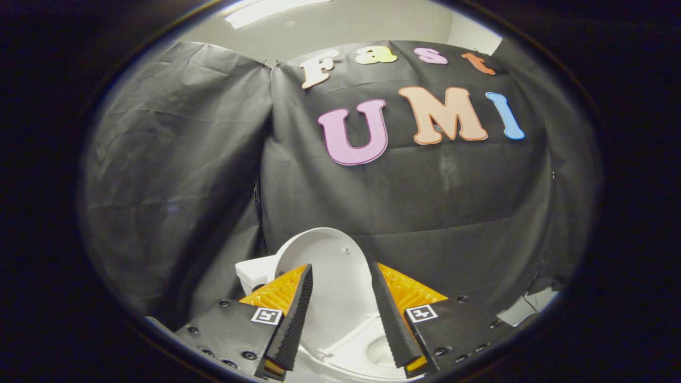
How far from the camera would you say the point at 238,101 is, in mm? 611 mm
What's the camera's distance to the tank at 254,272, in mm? 253 mm
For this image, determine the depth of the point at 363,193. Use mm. 647 mm
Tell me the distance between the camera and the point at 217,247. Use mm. 520 mm
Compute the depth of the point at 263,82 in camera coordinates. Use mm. 725 mm
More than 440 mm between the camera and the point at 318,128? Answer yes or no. Yes
